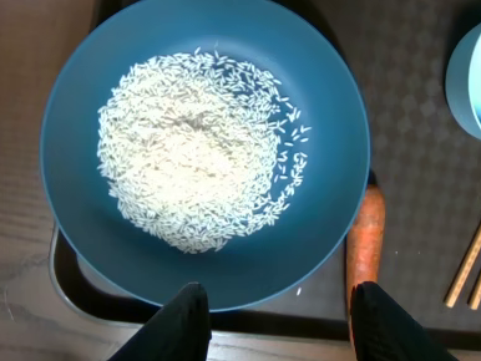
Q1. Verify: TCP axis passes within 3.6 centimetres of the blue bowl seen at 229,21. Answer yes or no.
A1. no

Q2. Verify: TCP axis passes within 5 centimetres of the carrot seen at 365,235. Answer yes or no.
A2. no

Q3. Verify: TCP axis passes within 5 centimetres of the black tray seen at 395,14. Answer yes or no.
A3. no

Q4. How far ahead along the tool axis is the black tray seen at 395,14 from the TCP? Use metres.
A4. 0.263 metres

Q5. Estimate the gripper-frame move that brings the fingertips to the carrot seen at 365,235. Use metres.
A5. 0.065 metres right, 0.115 metres down, 0.181 metres forward

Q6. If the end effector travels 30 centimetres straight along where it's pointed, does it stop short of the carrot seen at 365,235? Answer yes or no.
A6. no

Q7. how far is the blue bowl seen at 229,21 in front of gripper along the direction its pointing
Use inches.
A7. 8.3 inches

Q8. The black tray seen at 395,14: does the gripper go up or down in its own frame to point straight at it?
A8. up

